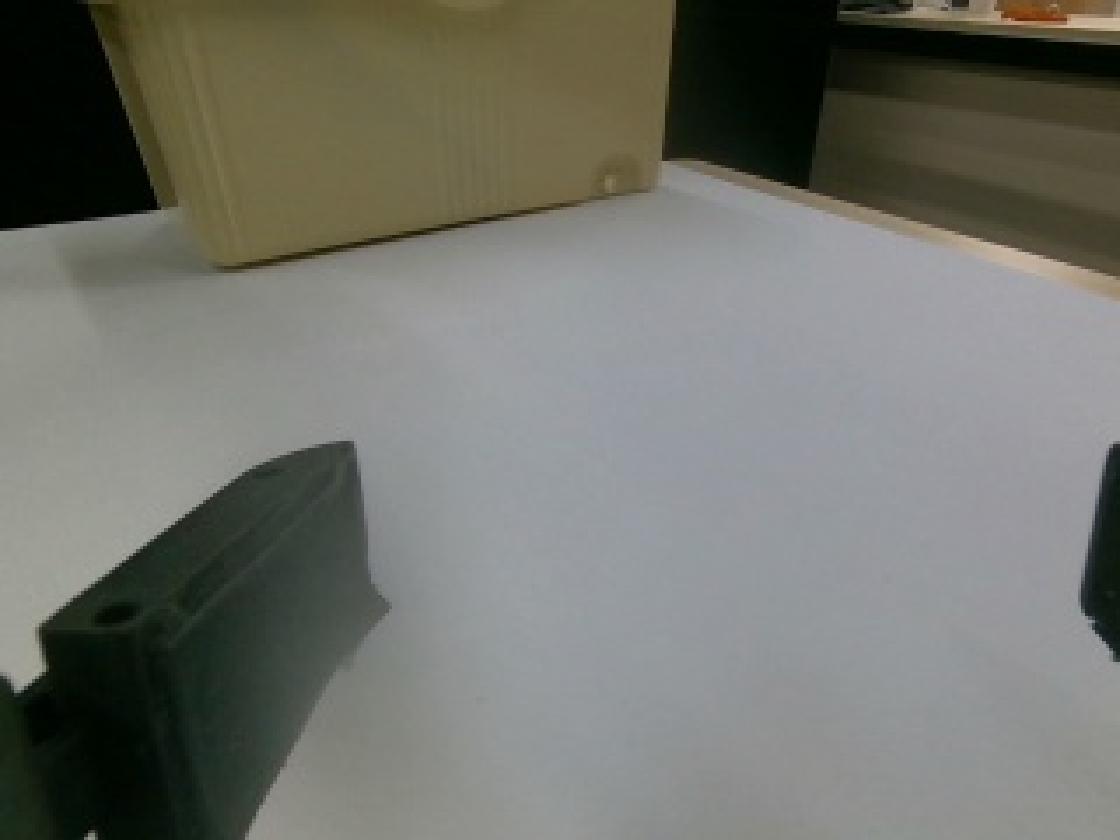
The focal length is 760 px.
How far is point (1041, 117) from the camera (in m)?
1.372
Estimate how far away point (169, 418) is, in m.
0.298
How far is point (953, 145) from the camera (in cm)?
151.3
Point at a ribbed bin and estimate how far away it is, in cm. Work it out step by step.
Pixel: (404, 106)
Edge pixels: (138, 134), (663, 134)
Span in the image = 663 - 138 = 525 px
Physical span: about 34.0 cm
Distance from the camera = focal length * physical span / span in the image = 760 * 34.0 / 525 = 49.2 cm
